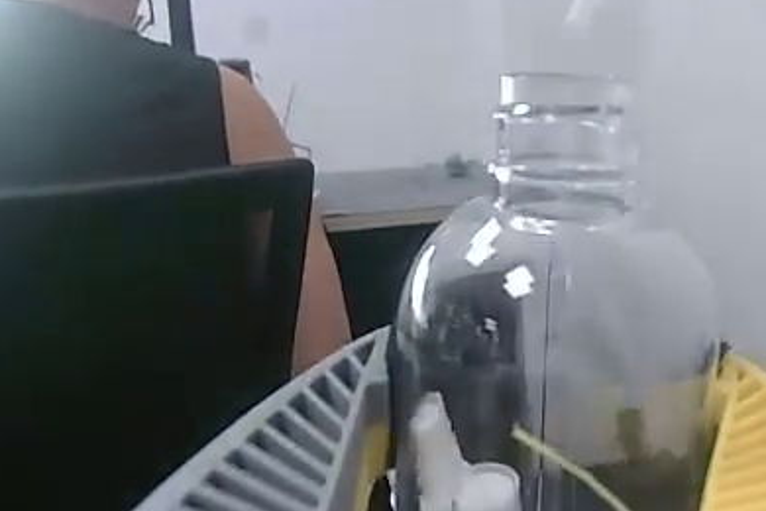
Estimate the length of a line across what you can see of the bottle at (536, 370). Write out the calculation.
Actual size ≈ 4.2 cm
Edges: (391, 371), (710, 369)
Size in pixels = √((710 - 391)² + (371 - 369)²) = 319 px
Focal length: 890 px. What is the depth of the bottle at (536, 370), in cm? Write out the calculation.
Depth = focal length · actual size / size in pixels = 890 · 4.2 / 319 = 11.7 cm
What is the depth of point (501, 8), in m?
2.131
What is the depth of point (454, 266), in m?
0.116
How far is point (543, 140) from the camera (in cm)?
11.6
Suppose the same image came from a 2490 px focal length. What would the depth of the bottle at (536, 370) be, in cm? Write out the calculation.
Depth = focal length · actual size / size in pixels = 2490 · 4.2 / 319 = 32.8 cm
